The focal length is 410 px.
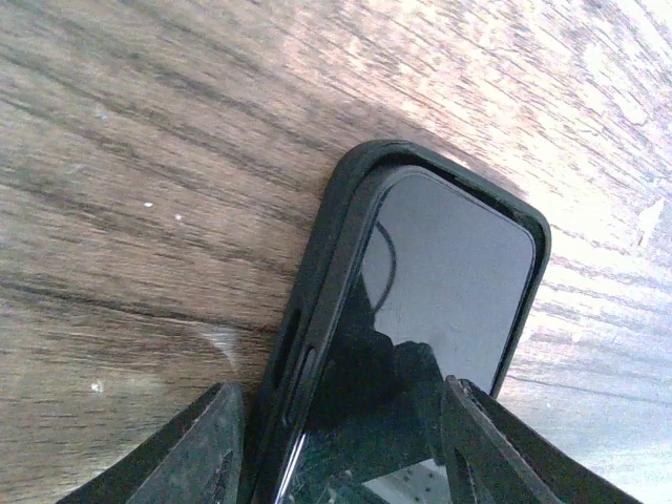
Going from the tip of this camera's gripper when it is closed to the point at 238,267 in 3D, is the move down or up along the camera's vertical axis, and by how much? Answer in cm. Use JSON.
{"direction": "up", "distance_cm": 3.2}

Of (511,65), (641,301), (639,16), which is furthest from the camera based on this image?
(641,301)

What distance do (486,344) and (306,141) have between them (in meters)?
0.079

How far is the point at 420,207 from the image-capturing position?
0.324ft

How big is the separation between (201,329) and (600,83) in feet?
0.468

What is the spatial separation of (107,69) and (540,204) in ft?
0.406

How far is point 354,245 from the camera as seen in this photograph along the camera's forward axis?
0.301 ft

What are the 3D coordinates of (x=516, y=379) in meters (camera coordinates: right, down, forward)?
(0.065, 0.046, 0.152)

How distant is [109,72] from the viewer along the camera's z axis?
0.071 m

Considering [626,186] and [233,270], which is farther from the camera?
[626,186]

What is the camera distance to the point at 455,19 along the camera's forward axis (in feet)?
0.332

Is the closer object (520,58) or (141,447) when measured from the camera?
(141,447)

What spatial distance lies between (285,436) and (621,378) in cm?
17.6

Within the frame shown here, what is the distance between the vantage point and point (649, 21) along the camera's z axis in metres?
0.136

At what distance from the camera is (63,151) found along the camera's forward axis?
0.232 ft

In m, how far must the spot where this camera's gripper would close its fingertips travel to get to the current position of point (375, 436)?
0.018

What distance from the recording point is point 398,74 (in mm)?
98

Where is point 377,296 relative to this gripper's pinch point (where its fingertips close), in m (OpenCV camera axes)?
(0.008, -0.025, 0.003)

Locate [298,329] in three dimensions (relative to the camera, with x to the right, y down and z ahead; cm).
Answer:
(-1.0, 1.7, 9.5)

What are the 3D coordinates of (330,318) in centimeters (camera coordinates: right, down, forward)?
(-0.2, 1.4, 9.3)

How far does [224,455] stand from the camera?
8.3cm

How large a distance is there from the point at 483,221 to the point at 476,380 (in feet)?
0.161

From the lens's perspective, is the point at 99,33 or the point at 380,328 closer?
the point at 99,33

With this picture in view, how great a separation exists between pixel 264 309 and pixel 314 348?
15mm

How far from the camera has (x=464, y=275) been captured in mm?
111

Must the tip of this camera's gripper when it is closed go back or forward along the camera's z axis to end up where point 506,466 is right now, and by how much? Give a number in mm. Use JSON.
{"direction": "back", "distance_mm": 33}

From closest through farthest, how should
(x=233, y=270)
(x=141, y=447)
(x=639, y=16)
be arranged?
(x=141, y=447) → (x=233, y=270) → (x=639, y=16)
